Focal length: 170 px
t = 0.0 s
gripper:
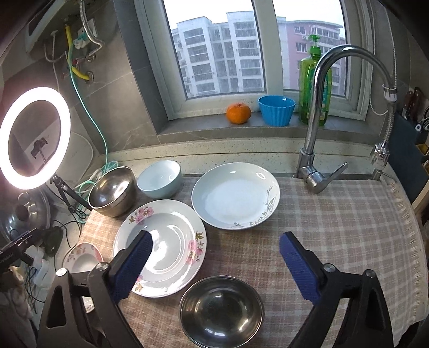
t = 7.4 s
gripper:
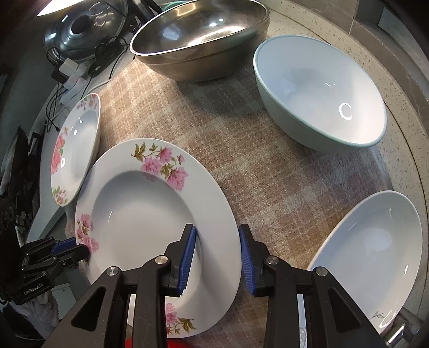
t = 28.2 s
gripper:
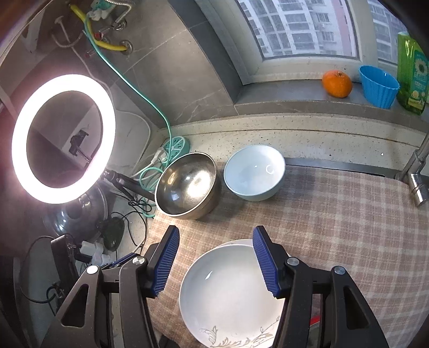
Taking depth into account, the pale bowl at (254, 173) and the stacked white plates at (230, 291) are 22.0 centimetres apart.
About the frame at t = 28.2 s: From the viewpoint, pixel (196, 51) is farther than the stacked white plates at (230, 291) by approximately 4.7 centimetres.
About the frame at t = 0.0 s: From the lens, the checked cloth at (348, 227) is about 25.2 centimetres away.
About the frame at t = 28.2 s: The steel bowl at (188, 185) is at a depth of 35.7 centimetres.
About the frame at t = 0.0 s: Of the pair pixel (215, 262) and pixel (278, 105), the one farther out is pixel (278, 105).
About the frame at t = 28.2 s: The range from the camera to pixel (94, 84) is 21.2 centimetres.
